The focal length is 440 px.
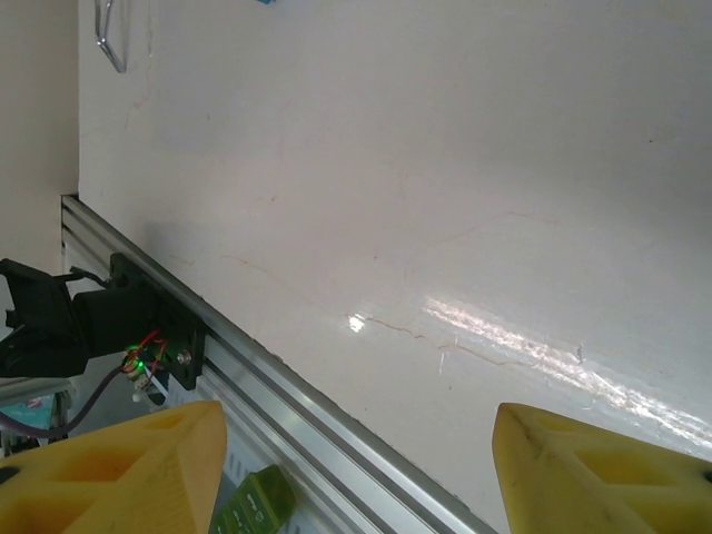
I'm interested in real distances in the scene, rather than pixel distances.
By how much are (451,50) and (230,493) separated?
0.381 metres

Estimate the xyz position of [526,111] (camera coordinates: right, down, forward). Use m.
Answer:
(0.070, -0.063, 0.176)

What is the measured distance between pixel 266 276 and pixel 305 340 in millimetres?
56

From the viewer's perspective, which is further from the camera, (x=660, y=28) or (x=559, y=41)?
(x=559, y=41)

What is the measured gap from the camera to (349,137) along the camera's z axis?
24.3cm

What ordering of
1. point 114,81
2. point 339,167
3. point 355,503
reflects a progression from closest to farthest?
point 339,167, point 355,503, point 114,81

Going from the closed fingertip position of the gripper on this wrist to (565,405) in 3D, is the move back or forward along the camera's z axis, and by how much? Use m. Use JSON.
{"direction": "forward", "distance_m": 0.084}

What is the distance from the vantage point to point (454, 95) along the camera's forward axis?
0.646 ft

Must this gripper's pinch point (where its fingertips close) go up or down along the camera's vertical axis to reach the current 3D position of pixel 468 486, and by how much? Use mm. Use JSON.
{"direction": "down", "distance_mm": 74}

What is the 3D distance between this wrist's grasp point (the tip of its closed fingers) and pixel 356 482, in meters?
0.201

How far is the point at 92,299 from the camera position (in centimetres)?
39.1

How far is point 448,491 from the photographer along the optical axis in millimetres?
221

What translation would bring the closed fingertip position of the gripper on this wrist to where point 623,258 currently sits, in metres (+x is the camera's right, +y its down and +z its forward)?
(0.097, -0.037, 0.064)

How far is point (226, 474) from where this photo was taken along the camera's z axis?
0.384 metres

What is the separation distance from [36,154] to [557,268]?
676 mm

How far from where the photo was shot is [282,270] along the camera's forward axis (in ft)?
0.973

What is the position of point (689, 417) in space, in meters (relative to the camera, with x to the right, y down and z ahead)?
(0.116, 0.052, 0.150)

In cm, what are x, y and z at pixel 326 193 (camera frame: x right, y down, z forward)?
(-1.6, -4.4, 26.0)

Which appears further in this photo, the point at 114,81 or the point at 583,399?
the point at 114,81

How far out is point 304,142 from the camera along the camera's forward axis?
26.8 cm

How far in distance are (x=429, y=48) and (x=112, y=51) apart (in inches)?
15.20

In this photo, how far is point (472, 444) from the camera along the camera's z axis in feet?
0.688

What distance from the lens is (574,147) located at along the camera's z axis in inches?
6.51

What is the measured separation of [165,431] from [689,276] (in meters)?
0.164

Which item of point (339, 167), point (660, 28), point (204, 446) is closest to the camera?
point (204, 446)

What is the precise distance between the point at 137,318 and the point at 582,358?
14.79 inches
